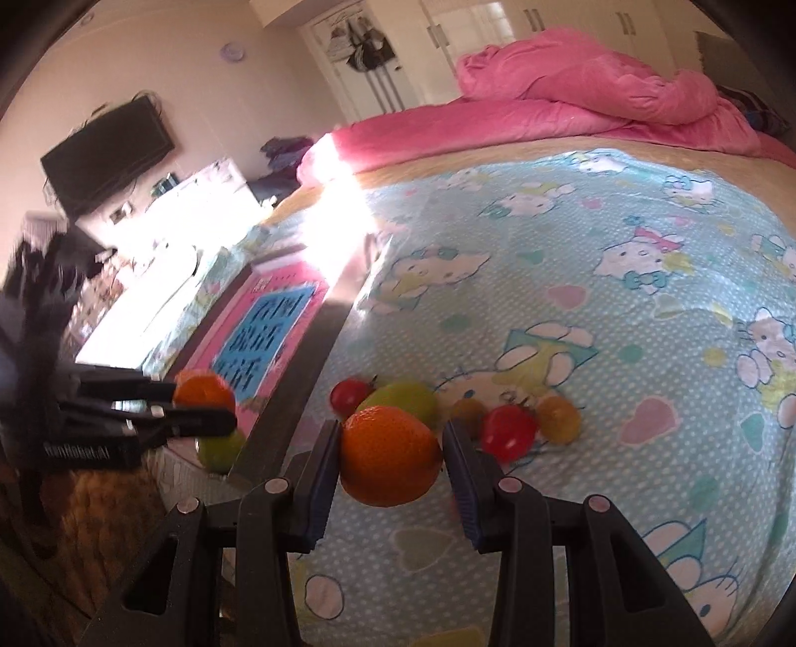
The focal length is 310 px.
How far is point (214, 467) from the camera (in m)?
0.174
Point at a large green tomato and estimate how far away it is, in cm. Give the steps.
Position in the image: (407, 398)
Edge pixels: (372, 392), (438, 409)
Size in the image = √((438 − 372)² + (409 − 392)²) = 68 px
Real size ≈ 4.0 cm
Distance = focal length × real size ÷ size in the image = 310 × 4.0 ÷ 68 = 18.2 cm
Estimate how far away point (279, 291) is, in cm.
37.7
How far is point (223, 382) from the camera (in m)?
0.164
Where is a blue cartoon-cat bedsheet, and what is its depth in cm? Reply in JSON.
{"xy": [622, 309], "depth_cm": 17.4}
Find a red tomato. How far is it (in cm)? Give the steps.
Position in the image: (349, 392)
Edge pixels: (333, 411), (363, 379)
Size in the image = √((363 − 333)² + (411 − 379)²) = 44 px
Real size ≈ 3.0 cm
Distance = focal length × real size ÷ size in the image = 310 × 3.0 ÷ 44 = 21.1 cm
